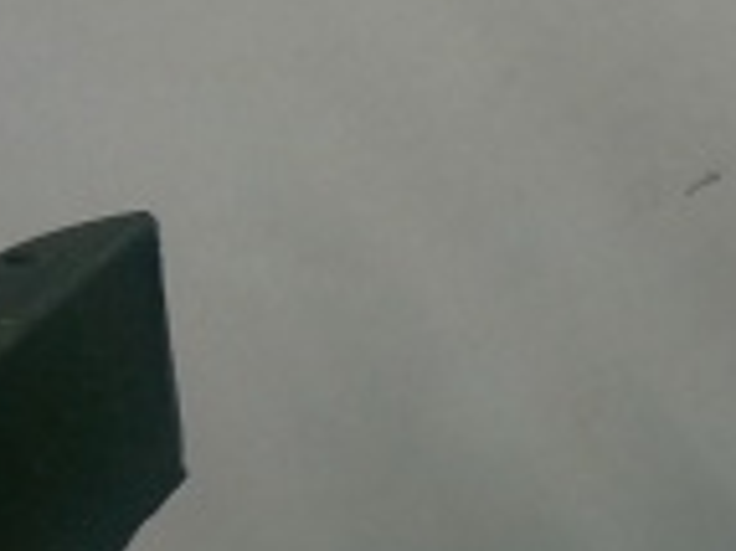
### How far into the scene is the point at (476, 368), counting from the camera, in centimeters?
roughly 15.5 cm

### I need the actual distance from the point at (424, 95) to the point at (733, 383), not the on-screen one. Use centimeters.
roughly 6.4 cm

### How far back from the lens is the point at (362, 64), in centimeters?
roughly 17.8 cm

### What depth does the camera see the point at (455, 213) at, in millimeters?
roughly 165 mm

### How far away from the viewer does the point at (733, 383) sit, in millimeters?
roughly 149 mm

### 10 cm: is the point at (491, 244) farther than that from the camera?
yes

